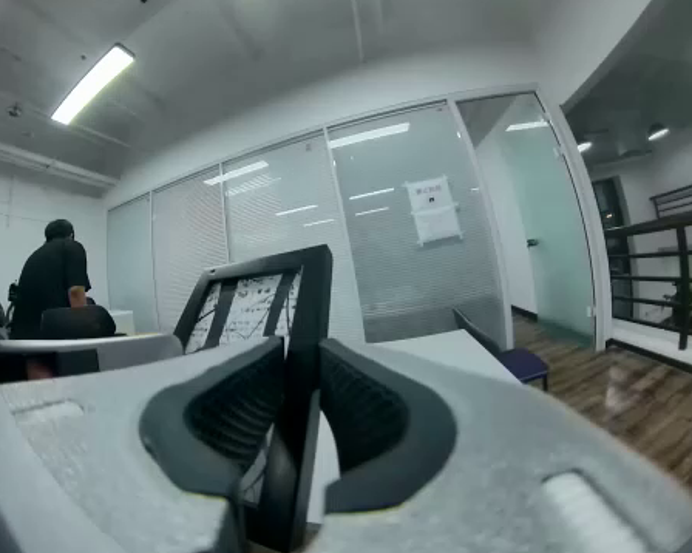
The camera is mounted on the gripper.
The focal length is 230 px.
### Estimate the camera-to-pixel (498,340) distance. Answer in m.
1.83

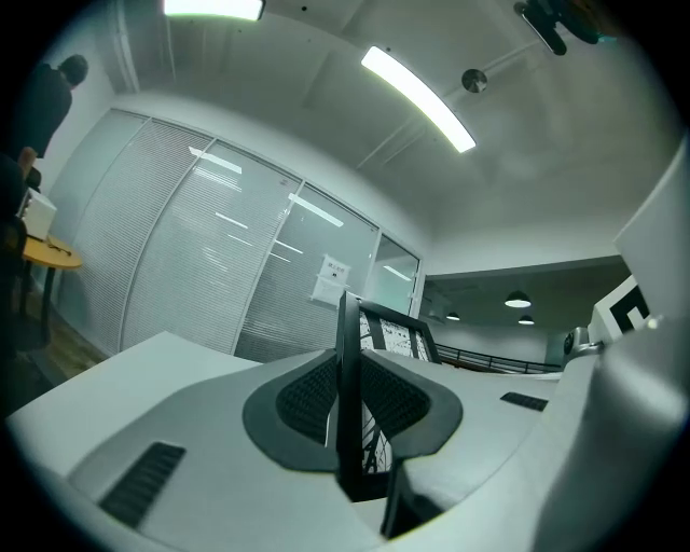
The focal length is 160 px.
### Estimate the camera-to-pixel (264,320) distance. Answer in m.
1.41

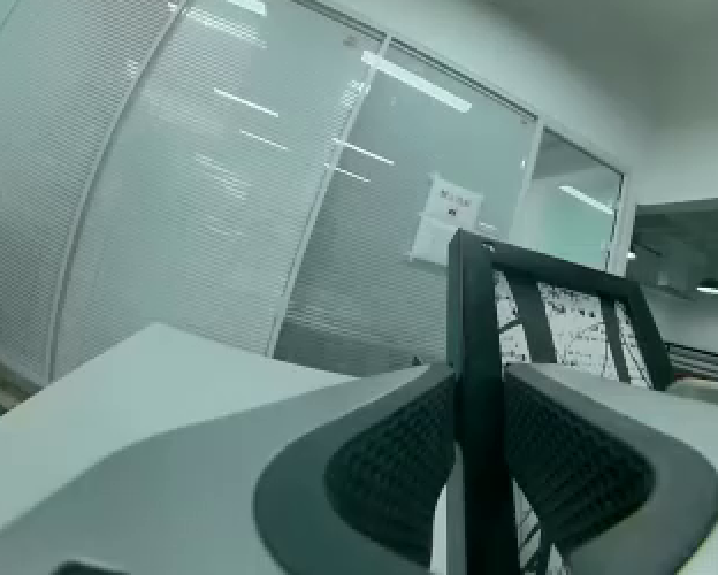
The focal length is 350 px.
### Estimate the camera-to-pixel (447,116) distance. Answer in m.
1.85

